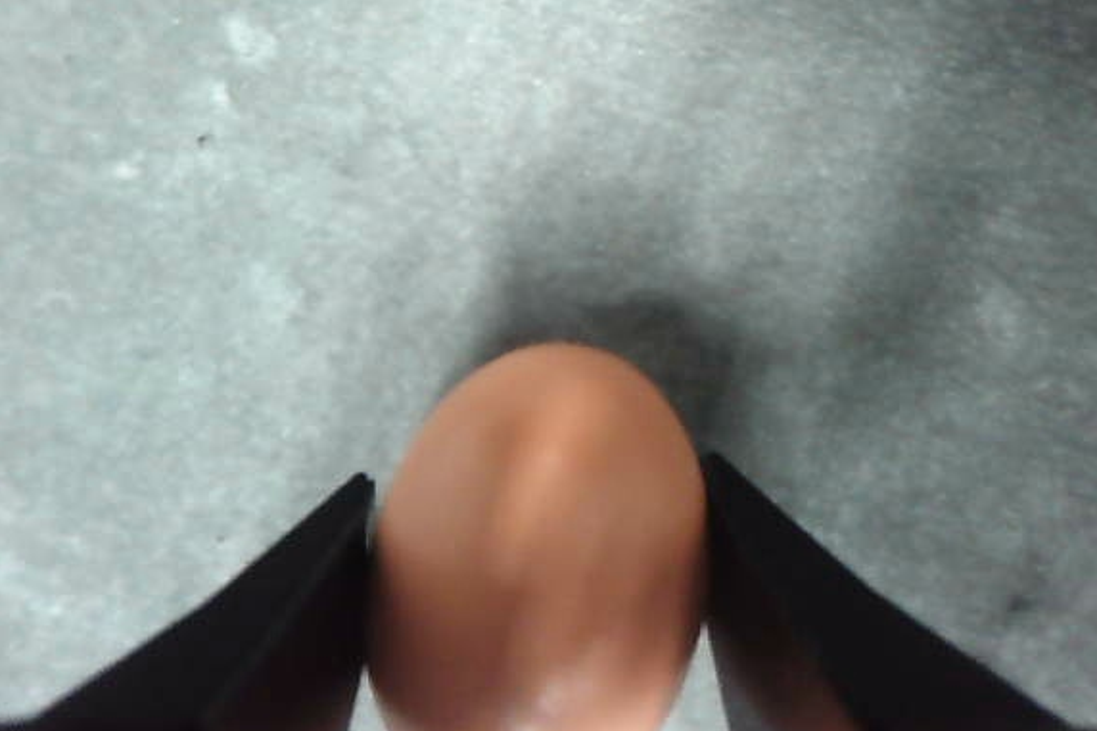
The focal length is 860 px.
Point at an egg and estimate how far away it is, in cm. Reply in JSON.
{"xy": [539, 570], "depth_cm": 9.1}
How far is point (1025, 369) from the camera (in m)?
0.125
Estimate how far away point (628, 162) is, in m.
0.135
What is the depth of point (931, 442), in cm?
12.6
